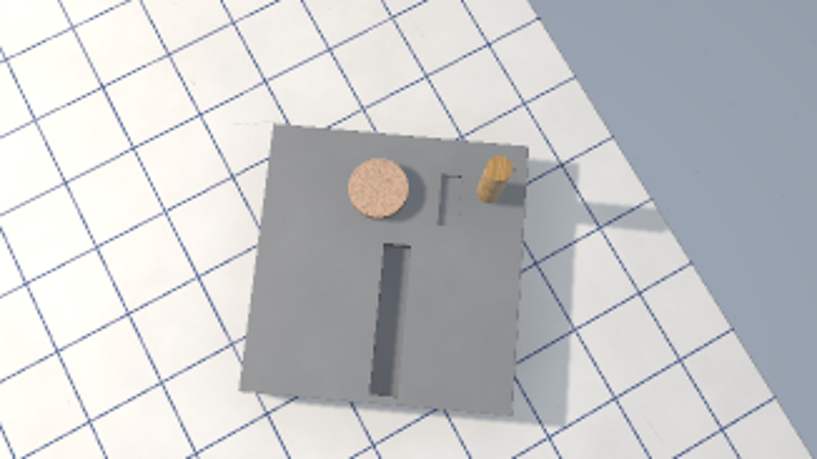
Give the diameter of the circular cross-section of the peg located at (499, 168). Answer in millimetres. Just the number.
16

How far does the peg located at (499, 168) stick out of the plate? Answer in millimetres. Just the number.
65

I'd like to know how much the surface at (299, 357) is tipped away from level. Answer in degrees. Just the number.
0

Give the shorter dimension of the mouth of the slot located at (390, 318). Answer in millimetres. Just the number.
19

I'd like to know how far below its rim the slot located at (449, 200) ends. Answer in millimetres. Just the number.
4

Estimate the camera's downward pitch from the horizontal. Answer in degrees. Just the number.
79

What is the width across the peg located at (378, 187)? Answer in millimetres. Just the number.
41

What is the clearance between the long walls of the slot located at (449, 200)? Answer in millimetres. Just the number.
15

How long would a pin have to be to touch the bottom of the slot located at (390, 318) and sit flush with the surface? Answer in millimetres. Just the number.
13

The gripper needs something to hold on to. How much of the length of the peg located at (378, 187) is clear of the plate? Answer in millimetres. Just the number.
11

